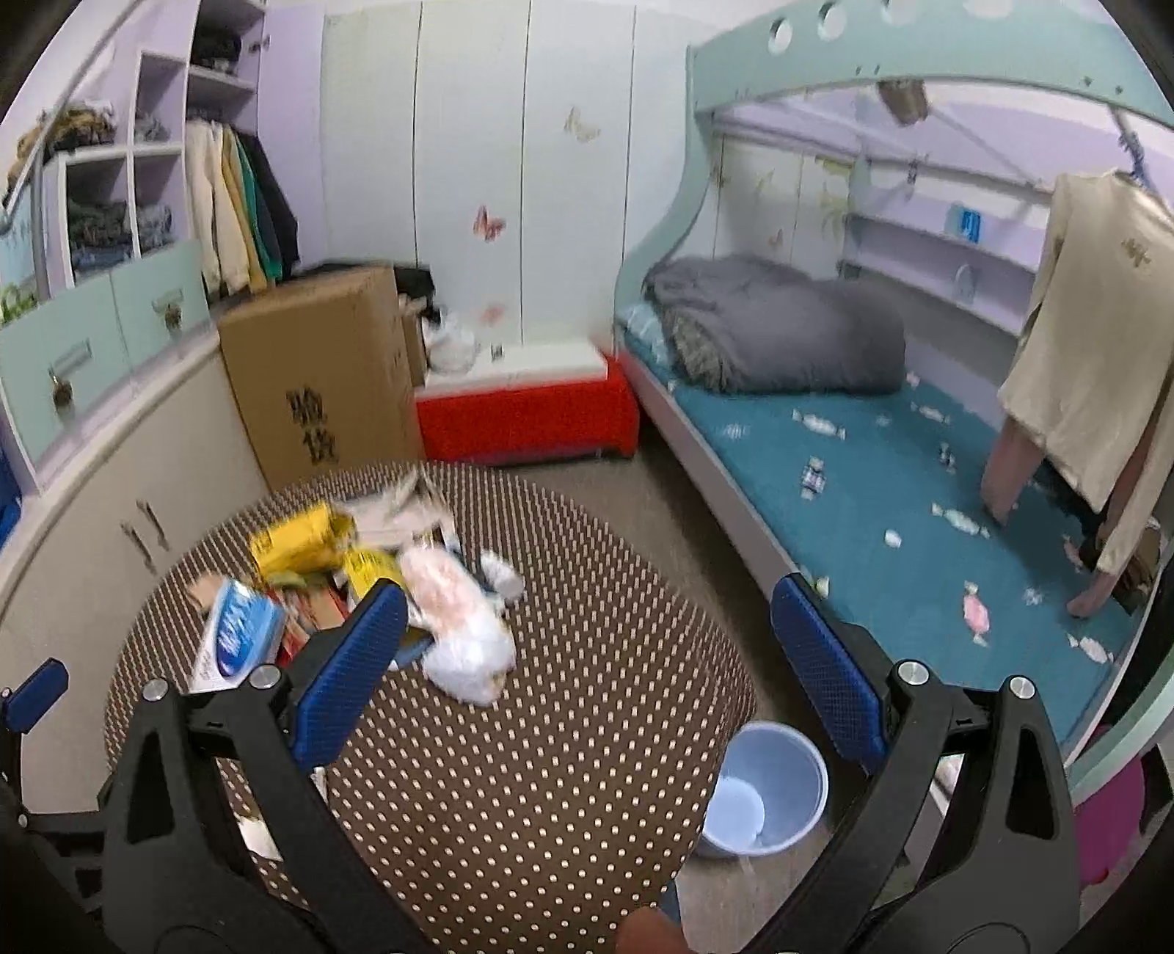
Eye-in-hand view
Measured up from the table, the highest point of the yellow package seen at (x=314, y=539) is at 0.08 m.
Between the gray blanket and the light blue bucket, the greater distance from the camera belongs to the gray blanket.
